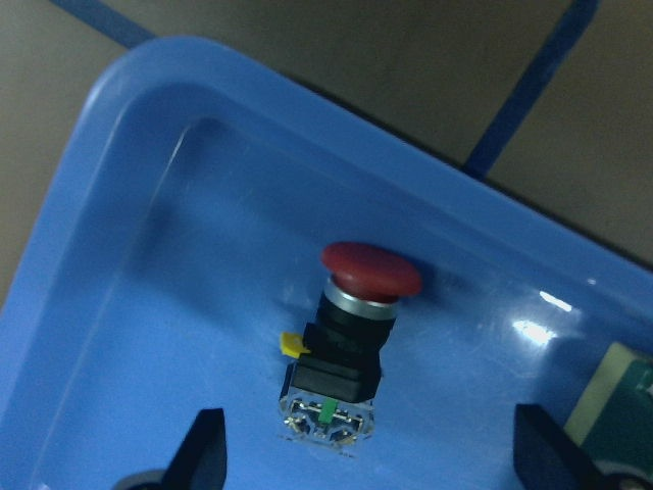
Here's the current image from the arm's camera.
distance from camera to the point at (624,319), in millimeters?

Around 190 millimeters.

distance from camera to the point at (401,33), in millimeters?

Around 173 millimeters.

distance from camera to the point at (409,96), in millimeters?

Around 178 millimeters.

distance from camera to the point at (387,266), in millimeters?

Around 168 millimeters.

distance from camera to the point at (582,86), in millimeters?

Around 175 millimeters.

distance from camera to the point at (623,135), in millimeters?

Around 179 millimeters.

